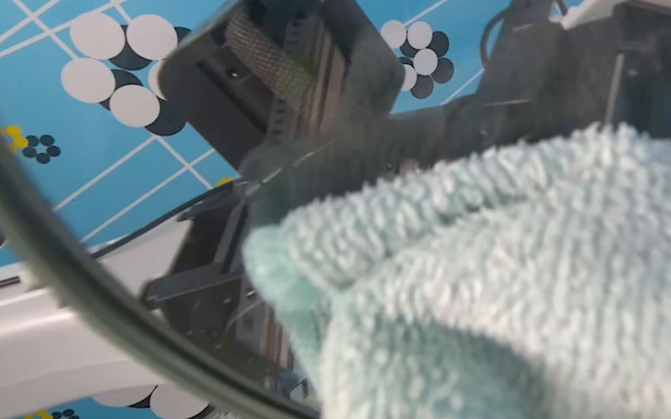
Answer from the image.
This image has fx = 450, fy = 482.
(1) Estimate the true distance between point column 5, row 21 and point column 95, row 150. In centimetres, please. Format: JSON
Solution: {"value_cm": 15.7}
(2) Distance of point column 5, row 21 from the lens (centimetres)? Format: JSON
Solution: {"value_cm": 56.9}
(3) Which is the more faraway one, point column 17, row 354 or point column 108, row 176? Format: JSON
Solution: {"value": "point column 108, row 176"}
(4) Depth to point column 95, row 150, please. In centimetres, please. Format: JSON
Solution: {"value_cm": 65.1}
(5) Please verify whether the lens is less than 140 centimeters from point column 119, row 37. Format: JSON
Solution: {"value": true}
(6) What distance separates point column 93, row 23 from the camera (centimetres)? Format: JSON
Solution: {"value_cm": 57.6}
